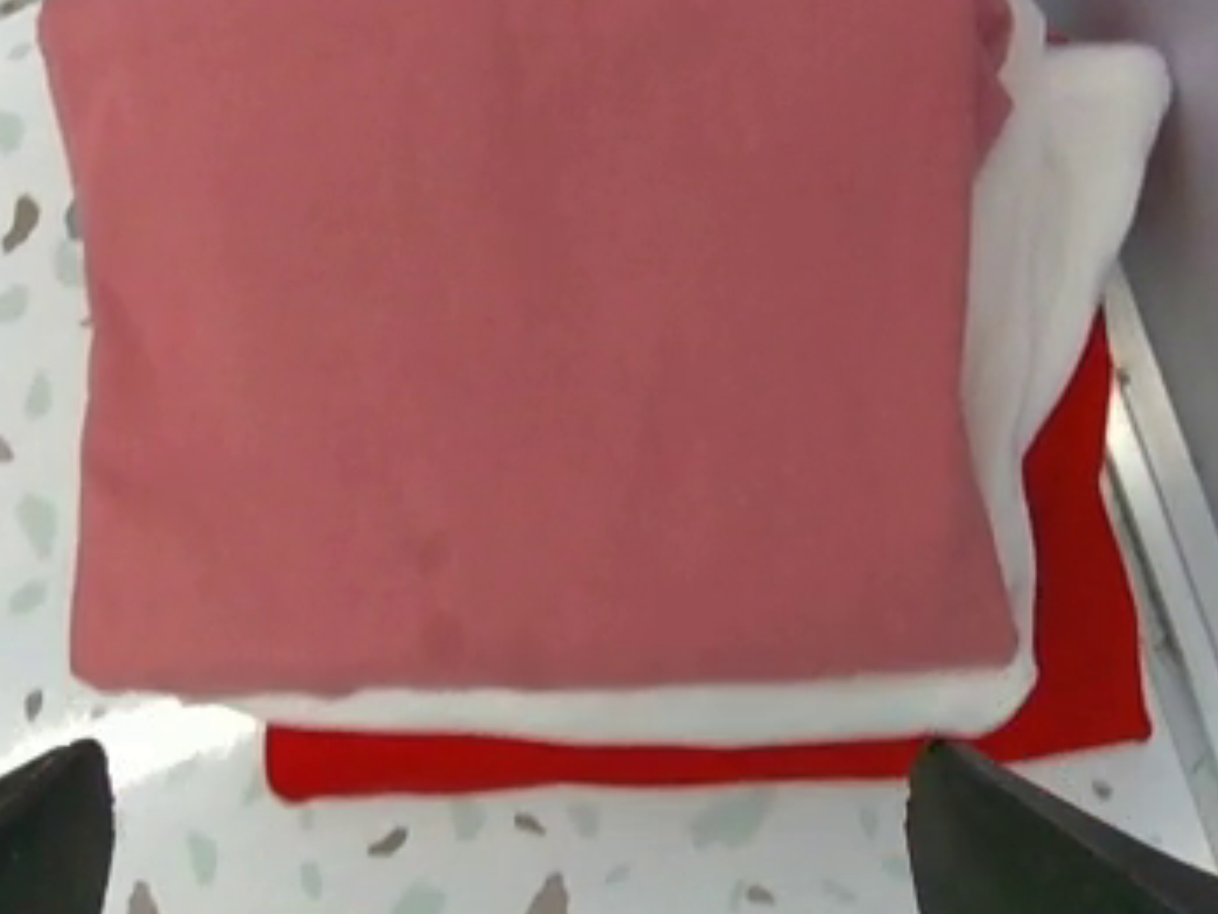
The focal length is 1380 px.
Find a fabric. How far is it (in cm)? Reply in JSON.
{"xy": [533, 355], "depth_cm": 34.1}
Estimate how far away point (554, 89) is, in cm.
33.4
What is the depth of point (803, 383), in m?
0.327
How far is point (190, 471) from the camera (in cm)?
37.0
